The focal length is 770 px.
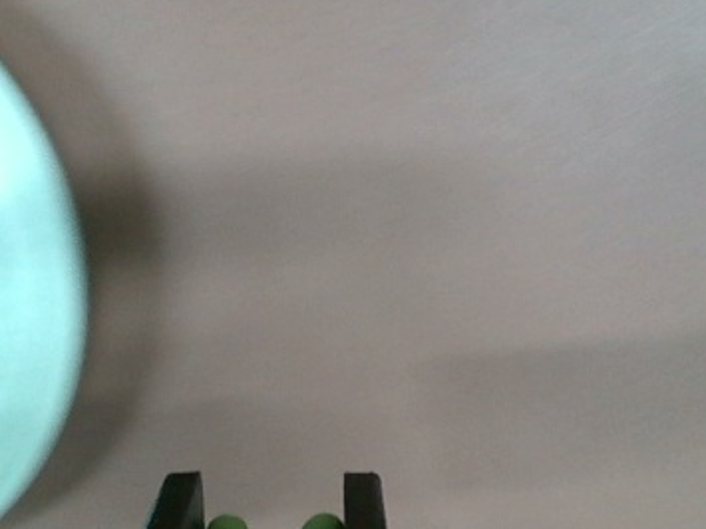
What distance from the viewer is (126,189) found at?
23.5cm

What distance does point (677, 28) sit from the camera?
0.711 ft

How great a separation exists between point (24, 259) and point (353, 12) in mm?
124

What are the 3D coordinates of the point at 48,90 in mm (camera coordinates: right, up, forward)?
(-94, 54, 231)

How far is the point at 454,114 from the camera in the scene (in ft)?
0.74

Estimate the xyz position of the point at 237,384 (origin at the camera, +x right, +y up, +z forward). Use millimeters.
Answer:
(-37, -38, 244)

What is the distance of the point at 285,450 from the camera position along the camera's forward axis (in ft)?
0.81

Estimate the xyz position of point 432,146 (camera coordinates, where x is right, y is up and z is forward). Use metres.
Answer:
(0.023, 0.035, 0.227)

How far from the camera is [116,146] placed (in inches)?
9.16

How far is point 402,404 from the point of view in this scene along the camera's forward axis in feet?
0.79

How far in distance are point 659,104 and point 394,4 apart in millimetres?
81

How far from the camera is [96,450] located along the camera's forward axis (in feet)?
0.82

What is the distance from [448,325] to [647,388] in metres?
0.06

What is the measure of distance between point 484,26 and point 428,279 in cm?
7.6

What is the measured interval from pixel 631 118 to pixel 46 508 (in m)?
0.22

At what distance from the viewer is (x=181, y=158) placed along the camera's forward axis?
0.23m

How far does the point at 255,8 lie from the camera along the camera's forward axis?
0.22m

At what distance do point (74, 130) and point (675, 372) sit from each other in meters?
0.20
